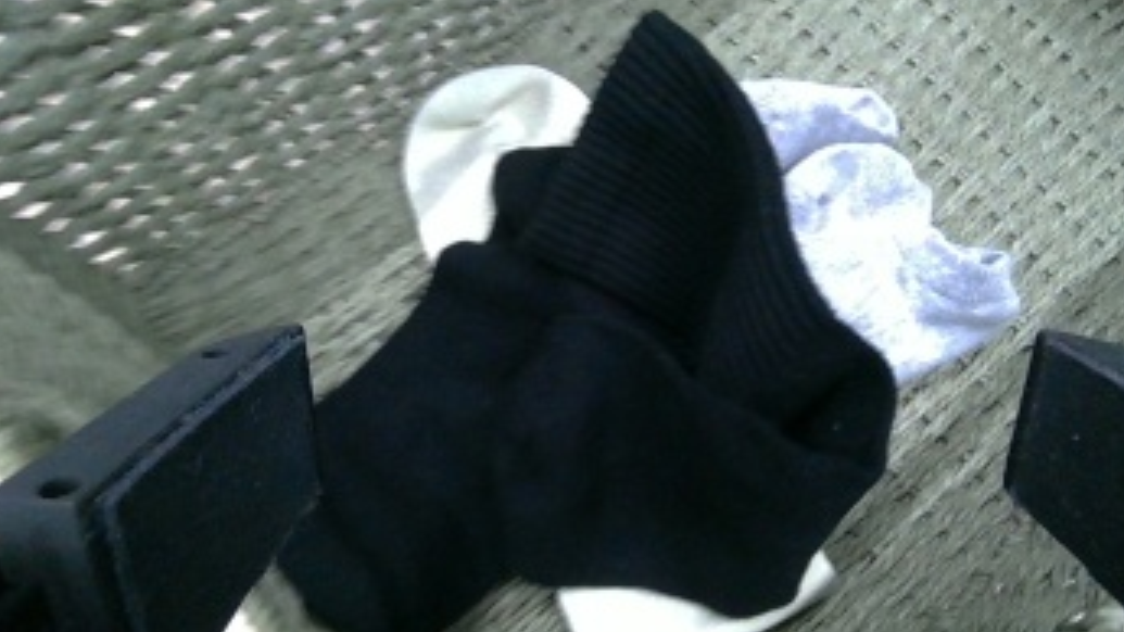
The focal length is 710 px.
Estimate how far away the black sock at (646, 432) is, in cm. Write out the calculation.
Physical size ≈ 14.0 cm
Endpoints: (435, 276), (812, 555)
Size in the image = √((812 − 435)² + (555 − 276)²) = 469 px
Depth = focal length × physical size / size in the image = 710 × 14.0 / 469 = 21.2 cm
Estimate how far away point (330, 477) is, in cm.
21.2
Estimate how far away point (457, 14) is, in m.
0.237
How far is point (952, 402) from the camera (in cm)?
24.3
